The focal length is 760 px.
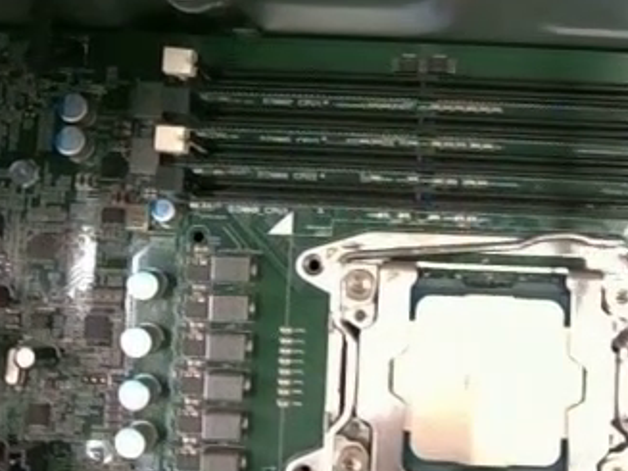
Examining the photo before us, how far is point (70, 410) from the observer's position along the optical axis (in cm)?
20.9

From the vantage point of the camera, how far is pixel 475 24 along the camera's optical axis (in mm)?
198

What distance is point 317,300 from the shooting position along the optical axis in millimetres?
206

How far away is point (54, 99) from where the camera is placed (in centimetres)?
21.6

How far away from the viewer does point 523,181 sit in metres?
0.20

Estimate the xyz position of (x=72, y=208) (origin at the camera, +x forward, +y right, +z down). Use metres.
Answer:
(0.214, -0.066, -0.007)

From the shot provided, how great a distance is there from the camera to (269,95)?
21.0cm

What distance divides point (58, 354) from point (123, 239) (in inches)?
1.41

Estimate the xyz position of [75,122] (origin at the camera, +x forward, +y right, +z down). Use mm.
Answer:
(208, -64, -31)

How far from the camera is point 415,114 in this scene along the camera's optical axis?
0.678ft

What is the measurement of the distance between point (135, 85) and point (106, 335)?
0.227 ft

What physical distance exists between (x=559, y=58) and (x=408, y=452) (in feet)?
0.37

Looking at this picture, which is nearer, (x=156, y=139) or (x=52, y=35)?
(x=156, y=139)

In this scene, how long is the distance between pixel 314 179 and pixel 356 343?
0.05 m

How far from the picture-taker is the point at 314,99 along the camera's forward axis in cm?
21.0

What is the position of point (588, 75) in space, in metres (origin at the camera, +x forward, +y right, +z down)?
(0.203, 0.076, -0.044)

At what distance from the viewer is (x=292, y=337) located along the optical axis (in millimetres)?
206

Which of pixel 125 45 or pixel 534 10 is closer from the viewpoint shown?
pixel 534 10

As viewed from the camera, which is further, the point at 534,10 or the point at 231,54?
the point at 231,54

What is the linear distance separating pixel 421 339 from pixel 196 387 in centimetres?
6.1

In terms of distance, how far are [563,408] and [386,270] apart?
5.8cm
